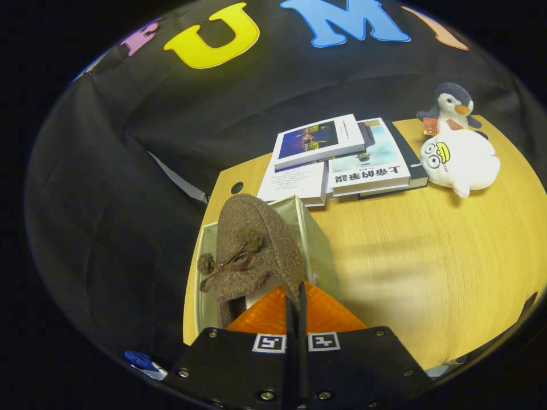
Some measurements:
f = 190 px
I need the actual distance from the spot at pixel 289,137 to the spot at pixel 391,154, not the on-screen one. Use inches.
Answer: Best guess: 11.7 in.
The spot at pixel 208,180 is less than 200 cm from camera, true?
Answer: yep
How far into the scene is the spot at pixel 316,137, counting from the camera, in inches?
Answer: The camera is 17.7 in from the spot at pixel 316,137.
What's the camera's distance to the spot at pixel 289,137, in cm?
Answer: Somewhere near 51.9 cm.
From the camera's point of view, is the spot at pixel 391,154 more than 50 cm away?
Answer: nope
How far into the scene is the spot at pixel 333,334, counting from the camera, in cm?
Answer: Looks like 6.3 cm.
